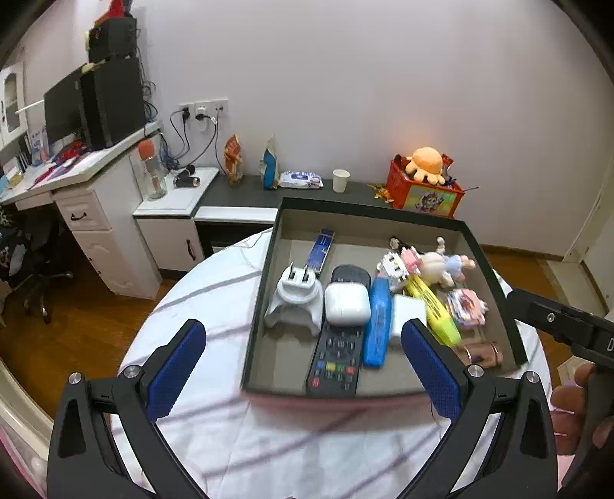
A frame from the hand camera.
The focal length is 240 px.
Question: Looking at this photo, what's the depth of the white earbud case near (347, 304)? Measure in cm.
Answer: Roughly 20.9 centimeters from the viewpoint.

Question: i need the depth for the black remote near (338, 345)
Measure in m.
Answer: I'd say 0.203 meters.

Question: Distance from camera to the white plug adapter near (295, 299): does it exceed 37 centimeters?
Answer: no

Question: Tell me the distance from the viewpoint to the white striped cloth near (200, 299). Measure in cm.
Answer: It's 24.5 centimeters away.

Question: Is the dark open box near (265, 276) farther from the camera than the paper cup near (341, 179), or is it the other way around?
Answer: That would be the paper cup.

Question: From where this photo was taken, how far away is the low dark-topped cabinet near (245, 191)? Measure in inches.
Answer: The depth is 38.6 inches.

